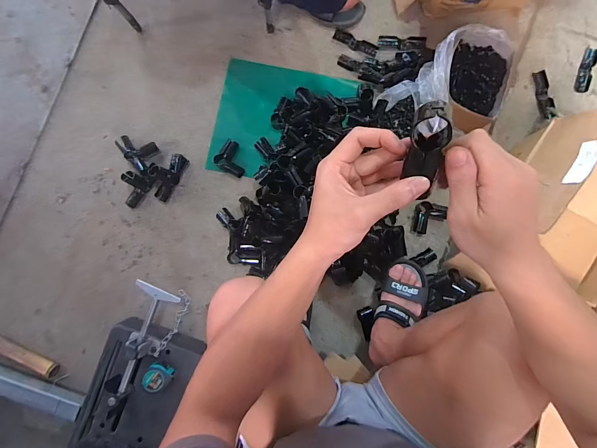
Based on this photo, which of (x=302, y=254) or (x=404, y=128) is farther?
(x=404, y=128)

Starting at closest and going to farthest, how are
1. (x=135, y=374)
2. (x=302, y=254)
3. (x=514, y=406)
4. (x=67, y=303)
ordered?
1. (x=302, y=254)
2. (x=514, y=406)
3. (x=135, y=374)
4. (x=67, y=303)

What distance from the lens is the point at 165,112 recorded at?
87.5 cm

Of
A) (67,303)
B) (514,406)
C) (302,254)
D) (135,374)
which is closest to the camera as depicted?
(302,254)

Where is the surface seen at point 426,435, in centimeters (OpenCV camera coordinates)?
(18.2, 30.2, 45.5)

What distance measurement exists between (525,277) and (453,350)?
0.18 m

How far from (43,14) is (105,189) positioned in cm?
53.2

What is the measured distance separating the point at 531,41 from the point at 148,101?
1050 millimetres

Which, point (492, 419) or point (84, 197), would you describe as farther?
point (84, 197)

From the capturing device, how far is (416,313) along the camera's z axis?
2.435ft

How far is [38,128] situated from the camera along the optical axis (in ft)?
2.76

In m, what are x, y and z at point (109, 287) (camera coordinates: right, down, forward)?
(-0.499, 0.167, 0.842)

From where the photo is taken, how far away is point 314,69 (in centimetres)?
89.9

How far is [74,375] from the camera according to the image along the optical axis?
81.7cm

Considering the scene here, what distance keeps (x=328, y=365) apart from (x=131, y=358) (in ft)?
1.43

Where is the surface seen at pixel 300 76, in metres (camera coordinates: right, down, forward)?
(0.004, -0.421, 0.906)

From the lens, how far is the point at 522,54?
0.86 meters

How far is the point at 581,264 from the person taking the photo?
0.74 metres

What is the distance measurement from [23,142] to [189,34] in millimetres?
534

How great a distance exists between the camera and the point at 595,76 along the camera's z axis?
84.6cm

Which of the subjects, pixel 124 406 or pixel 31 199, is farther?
pixel 31 199

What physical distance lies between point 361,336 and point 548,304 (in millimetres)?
562

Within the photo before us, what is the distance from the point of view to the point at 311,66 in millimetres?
897
